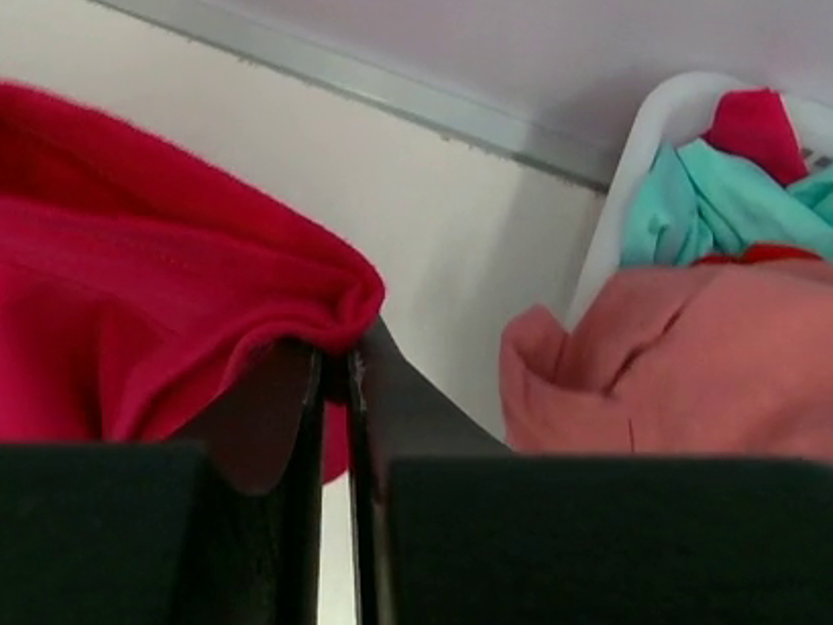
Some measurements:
1. What's the actual width across the red cloth at (750, 129), in m?
The red cloth at (750, 129): about 0.030 metres.
2. What's the depth of the red cloth at (750, 129) in this frame, in m?
Its depth is about 0.367 metres.
